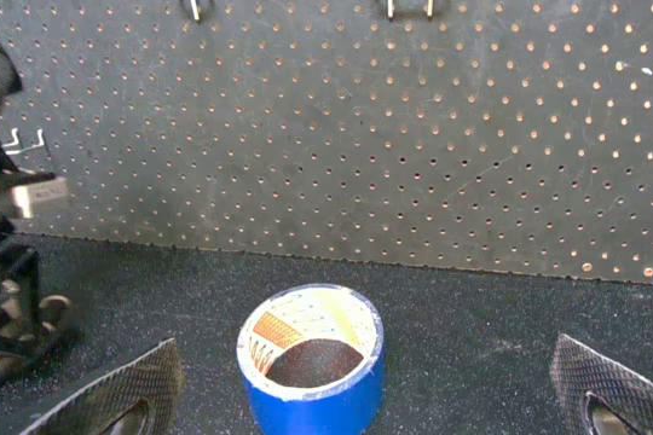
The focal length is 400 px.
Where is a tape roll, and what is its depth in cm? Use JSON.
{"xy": [310, 348], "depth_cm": 29.4}
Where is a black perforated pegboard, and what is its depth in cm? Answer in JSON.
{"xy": [513, 137], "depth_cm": 31.0}
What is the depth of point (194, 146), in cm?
35.9
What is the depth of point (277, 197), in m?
0.37
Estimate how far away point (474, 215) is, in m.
0.34
